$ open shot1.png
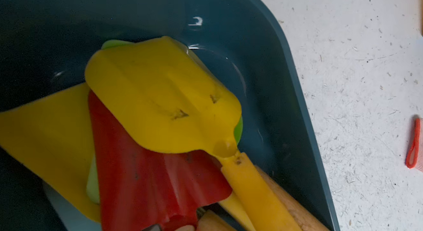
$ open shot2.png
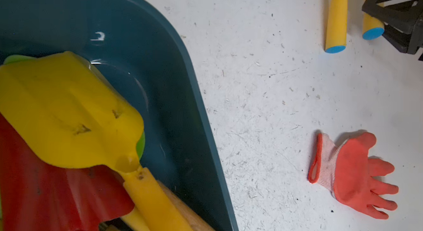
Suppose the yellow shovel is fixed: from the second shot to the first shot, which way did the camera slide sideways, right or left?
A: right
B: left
B
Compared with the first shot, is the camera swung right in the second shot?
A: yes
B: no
A
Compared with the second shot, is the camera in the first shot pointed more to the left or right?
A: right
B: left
B
